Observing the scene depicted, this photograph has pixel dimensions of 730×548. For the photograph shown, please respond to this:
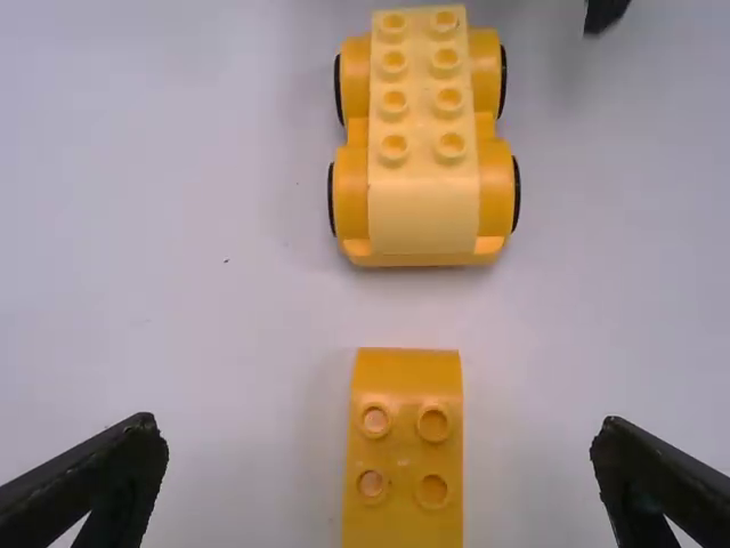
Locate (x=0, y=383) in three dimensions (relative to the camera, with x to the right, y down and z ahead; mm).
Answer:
(-133, 37, 157)

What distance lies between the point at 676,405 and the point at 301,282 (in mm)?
128

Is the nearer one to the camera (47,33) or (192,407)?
(192,407)

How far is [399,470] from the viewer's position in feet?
0.38

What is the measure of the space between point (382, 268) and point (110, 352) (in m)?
0.10

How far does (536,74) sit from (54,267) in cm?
20.9

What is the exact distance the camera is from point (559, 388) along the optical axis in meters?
0.14

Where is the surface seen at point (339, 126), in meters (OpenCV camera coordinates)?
(-0.015, -0.063, 0.183)

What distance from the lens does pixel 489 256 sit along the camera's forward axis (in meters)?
0.14

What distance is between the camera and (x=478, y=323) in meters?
0.15

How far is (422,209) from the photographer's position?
0.13 metres

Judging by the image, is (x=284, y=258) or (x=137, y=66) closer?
(x=284, y=258)

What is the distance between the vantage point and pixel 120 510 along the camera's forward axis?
0.08 m

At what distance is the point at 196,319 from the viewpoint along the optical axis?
0.16 m

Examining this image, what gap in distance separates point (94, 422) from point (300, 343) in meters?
0.07

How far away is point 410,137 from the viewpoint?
0.13 meters

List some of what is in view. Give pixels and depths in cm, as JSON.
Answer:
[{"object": "curved orange block", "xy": [405, 446], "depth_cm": 11.7}]

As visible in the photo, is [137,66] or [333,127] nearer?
[333,127]
